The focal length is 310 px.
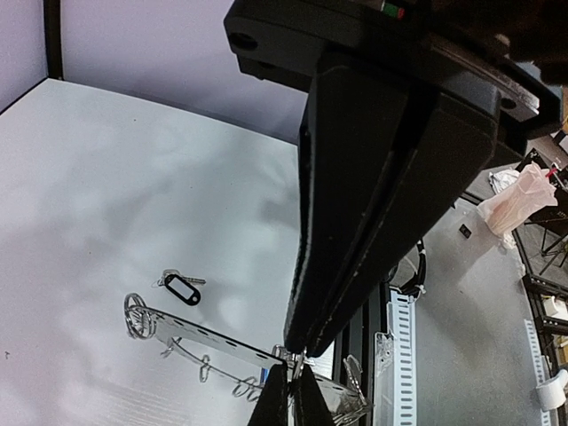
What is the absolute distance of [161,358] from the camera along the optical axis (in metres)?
0.286

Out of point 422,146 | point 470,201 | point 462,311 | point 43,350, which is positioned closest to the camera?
point 422,146

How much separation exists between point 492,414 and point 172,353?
481 mm

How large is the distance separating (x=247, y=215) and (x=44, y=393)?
356mm

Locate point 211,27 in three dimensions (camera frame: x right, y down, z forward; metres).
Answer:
(-0.122, -0.345, 0.484)

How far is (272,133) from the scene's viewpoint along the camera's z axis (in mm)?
647

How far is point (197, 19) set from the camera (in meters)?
0.474

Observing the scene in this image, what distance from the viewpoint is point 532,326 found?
18.39 inches

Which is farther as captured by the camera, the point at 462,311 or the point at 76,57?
the point at 76,57

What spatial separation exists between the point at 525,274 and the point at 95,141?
94.5cm

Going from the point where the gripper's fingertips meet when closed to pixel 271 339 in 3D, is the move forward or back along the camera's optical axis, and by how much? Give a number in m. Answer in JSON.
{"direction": "forward", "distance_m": 0.244}

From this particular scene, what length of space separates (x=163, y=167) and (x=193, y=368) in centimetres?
30.5

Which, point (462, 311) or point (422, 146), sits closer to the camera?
point (422, 146)

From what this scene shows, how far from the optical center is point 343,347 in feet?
1.157

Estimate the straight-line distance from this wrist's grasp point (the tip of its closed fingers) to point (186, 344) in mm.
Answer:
251

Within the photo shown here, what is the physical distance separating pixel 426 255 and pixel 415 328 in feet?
0.513

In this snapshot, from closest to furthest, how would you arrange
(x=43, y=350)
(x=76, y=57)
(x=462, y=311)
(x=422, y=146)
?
(x=422, y=146)
(x=43, y=350)
(x=462, y=311)
(x=76, y=57)

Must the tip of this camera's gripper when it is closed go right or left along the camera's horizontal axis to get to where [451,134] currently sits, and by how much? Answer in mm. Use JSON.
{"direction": "right", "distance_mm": 34}

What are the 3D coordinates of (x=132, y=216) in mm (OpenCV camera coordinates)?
(-197, 4, 383)

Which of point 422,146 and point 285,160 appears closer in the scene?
point 422,146

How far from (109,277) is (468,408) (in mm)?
527

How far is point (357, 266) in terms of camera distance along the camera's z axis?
0.227 feet

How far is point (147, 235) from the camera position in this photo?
0.373m

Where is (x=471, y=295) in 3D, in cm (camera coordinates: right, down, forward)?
(35.8, 15.1, 47.0)

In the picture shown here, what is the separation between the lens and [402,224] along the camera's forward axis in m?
0.064

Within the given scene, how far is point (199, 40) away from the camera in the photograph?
19.85 inches

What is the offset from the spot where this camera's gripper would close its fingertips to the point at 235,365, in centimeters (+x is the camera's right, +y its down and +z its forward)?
(-4.9, 11.2, 21.3)
